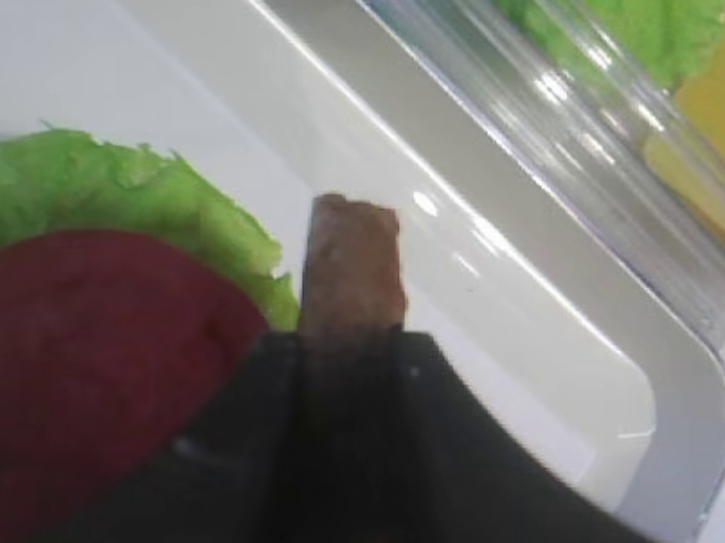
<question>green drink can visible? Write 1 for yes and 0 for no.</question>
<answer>0</answer>
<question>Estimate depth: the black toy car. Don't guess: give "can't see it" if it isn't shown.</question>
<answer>can't see it</answer>
